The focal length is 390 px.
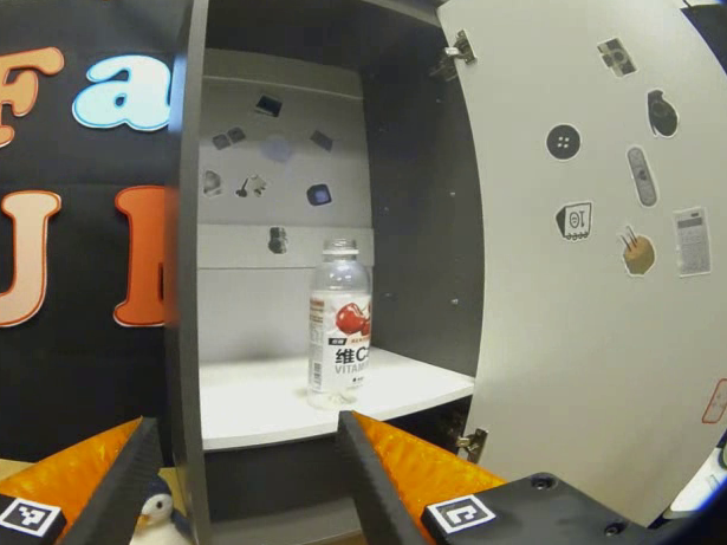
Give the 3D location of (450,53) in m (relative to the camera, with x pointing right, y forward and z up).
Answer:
(0.150, 0.445, 0.335)

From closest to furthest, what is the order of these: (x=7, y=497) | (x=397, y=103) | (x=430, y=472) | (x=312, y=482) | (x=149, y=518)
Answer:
1. (x=7, y=497)
2. (x=430, y=472)
3. (x=149, y=518)
4. (x=312, y=482)
5. (x=397, y=103)

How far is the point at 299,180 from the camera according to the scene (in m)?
0.614

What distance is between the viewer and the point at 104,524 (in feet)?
0.201

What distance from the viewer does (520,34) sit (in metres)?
0.346

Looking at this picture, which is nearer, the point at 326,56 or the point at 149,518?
the point at 149,518

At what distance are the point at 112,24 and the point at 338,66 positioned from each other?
57.4cm

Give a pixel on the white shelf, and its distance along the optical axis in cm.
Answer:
(259, 404), 37.0 cm

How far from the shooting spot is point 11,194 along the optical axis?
45.7 cm

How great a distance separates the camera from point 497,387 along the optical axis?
1.378ft

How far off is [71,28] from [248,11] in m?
0.559

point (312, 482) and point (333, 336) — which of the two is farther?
point (312, 482)

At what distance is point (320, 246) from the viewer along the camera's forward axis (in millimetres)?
619

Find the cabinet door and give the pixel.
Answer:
(614, 315)

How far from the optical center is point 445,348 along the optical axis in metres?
0.523

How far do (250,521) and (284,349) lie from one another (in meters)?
0.317

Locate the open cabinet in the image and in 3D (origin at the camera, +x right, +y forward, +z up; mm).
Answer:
[188,292], at (-130, 261, -19)

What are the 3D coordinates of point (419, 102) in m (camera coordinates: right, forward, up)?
(0.107, 0.550, 0.300)

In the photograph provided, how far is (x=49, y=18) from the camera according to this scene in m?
0.470

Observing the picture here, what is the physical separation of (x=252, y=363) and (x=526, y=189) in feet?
1.519

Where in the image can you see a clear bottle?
(339, 325)

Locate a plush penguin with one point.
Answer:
(160, 538)
